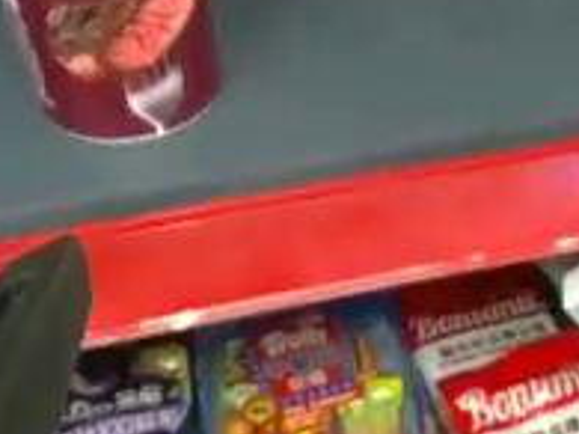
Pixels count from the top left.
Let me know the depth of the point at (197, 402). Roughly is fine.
approximately 73 centimeters
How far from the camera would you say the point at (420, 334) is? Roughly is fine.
approximately 76 centimeters
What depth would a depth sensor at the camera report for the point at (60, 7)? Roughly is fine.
approximately 30 centimeters
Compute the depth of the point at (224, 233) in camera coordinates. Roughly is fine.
approximately 31 centimeters
